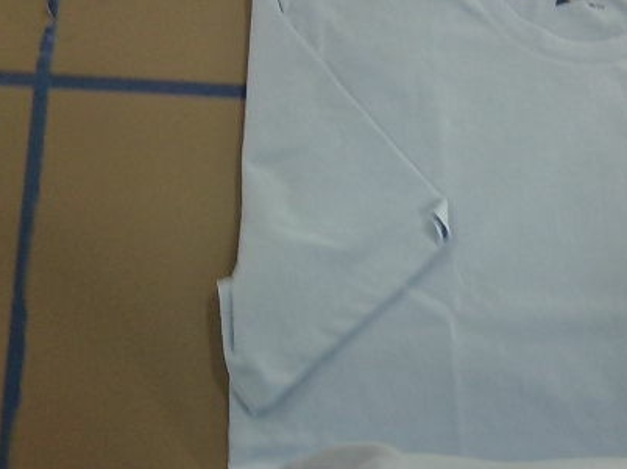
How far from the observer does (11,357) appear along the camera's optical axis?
435 mm

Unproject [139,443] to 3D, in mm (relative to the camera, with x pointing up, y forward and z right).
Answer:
(-121, 430, -100)

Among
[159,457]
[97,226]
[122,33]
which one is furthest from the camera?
[122,33]

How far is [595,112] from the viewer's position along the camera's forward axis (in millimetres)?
503

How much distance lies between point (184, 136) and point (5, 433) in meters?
0.20

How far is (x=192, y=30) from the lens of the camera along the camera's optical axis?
1.619 feet

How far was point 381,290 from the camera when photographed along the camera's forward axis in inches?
18.17

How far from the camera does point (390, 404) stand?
44.5cm

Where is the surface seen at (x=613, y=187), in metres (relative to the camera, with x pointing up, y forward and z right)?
(0.032, 0.491, 0.208)

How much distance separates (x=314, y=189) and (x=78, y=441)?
20.5 cm

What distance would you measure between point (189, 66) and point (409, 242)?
0.615 ft

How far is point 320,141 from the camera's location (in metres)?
0.48

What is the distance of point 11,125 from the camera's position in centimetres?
46.8

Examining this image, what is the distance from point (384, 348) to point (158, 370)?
0.14 metres

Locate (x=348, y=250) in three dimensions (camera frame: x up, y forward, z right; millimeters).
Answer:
(-10, 466, 23)

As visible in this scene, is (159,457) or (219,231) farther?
(219,231)

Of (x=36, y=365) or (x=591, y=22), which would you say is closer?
(x=36, y=365)

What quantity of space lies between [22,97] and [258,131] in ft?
0.49

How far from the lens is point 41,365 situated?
436mm

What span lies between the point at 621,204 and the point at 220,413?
30.0cm

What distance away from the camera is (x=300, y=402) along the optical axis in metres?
0.44

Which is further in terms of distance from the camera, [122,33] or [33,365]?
[122,33]

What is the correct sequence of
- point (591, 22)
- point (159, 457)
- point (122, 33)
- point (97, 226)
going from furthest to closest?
point (591, 22) > point (122, 33) > point (97, 226) > point (159, 457)
